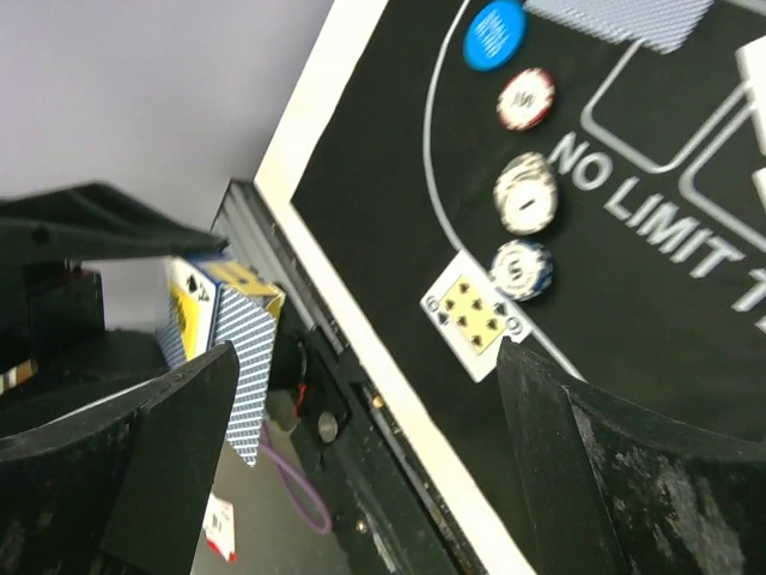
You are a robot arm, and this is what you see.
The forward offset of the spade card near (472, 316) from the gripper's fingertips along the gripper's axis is 0.142 m.
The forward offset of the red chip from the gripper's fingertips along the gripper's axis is 0.234 m.
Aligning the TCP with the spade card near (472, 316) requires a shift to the right.
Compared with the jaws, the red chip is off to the right.
